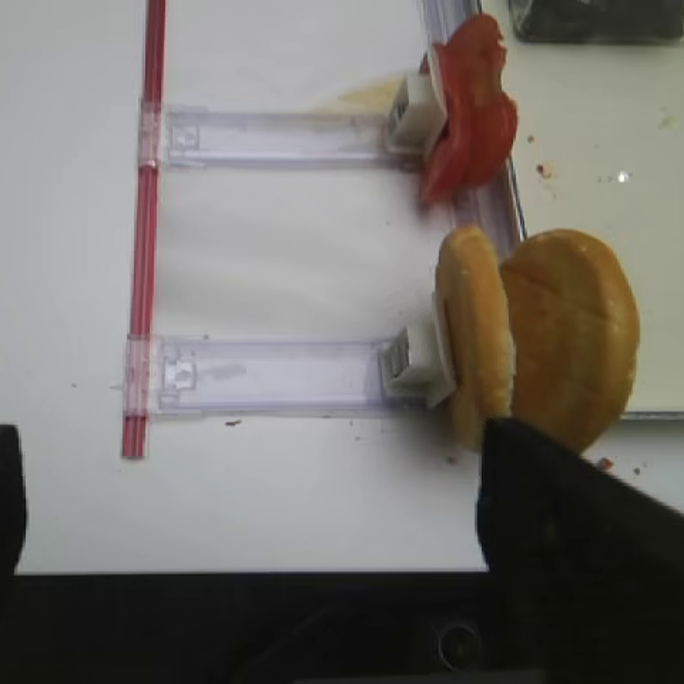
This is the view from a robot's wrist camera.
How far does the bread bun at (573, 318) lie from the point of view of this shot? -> approx. 25.7 cm
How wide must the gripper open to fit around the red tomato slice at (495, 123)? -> approx. 1.9 cm
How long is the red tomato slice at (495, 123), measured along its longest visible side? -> approx. 4.0 cm
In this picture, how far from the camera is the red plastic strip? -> approx. 36.0 cm
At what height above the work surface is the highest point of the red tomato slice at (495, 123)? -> approx. 5.6 cm
